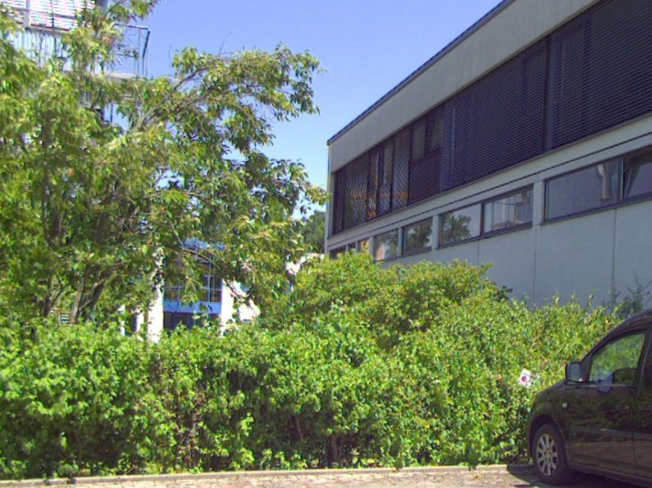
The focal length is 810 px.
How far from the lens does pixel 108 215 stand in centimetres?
1066

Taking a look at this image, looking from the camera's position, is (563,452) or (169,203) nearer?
(563,452)

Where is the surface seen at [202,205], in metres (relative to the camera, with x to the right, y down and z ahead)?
(-1.74, -0.52, 11.67)

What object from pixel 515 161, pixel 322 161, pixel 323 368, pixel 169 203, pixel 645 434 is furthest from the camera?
pixel 322 161

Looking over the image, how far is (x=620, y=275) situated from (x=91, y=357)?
10.3 meters

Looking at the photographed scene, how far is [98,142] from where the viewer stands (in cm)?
900

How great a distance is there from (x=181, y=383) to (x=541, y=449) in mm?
3802

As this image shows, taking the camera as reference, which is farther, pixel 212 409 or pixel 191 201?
pixel 191 201

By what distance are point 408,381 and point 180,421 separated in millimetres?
2648

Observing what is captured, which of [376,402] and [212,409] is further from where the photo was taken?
[376,402]

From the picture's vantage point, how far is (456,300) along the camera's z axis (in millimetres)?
13852

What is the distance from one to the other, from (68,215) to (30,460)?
3859 mm

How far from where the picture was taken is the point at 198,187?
11.4 m

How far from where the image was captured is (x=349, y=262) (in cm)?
2286

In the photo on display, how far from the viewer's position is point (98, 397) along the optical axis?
768cm

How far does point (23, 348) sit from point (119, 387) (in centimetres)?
95

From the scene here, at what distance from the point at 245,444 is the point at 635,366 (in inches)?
158

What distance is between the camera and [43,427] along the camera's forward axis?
26.1 ft

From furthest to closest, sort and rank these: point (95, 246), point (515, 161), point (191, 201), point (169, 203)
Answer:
1. point (515, 161)
2. point (191, 201)
3. point (169, 203)
4. point (95, 246)

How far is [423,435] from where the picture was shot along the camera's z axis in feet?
29.6

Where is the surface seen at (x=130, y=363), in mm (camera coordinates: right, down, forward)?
(-1901, 1128, 7901)

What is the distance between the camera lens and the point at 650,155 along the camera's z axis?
49.0ft

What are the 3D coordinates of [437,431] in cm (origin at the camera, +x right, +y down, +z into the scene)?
(129, 208, 914)
